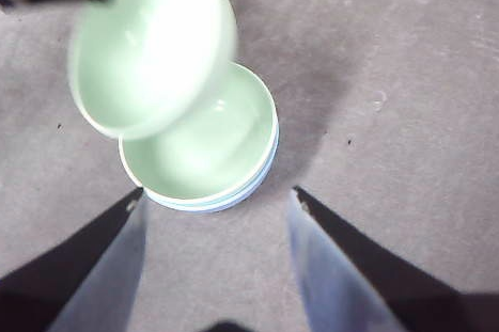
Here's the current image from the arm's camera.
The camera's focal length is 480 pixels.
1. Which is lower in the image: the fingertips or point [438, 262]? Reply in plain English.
In the image, point [438, 262] appears lower than the fingertips.
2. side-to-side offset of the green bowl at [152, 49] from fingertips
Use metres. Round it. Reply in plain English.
My estimate is 0.05 metres to the left.
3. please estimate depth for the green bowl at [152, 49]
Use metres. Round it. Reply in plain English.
Estimated at 0.38 metres.
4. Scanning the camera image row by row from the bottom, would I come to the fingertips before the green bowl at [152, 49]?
Yes.
